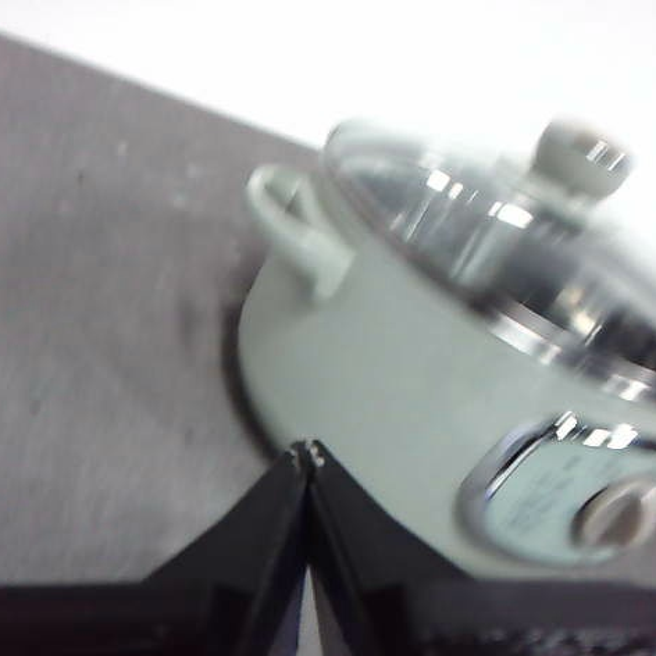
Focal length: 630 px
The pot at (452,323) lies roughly one hundred twenty-seven millimetres from the fingertips.
